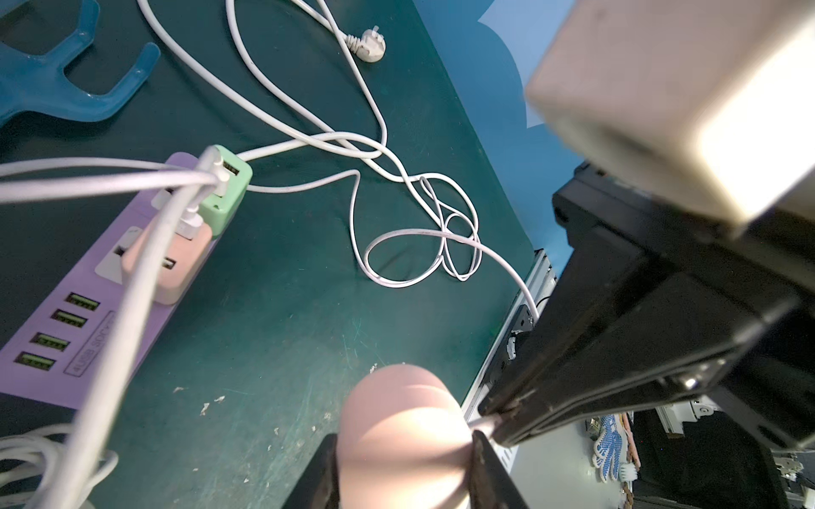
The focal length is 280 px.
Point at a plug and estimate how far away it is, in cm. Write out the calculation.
Pixel: (369, 46)
Opposite edges: (351, 51), (384, 41)
Size in pixels = sqrt((384 - 351)^2 + (51 - 41)^2) = 34 px
Physical size ≈ 4.7 cm
Depth = focal length * physical size / size in pixels = 280 * 4.7 / 34 = 38.7 cm
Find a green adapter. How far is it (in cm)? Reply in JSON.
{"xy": [216, 209], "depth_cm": 16.5}
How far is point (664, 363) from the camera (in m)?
0.083
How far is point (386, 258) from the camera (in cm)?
34.1
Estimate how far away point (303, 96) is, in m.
0.315
